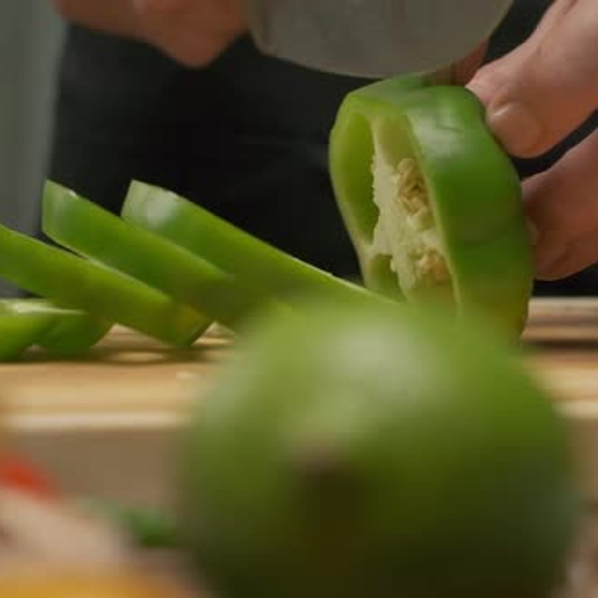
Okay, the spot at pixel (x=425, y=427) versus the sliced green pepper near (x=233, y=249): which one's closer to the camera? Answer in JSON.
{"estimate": "spot at pixel (x=425, y=427)"}
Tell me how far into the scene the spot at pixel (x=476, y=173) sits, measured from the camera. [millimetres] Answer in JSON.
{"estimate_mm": 642}
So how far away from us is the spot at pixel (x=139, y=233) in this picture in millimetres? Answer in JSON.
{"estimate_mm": 629}
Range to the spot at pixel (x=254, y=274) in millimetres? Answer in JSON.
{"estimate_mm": 647}
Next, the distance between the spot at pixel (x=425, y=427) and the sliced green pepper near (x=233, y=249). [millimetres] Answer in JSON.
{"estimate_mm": 277}
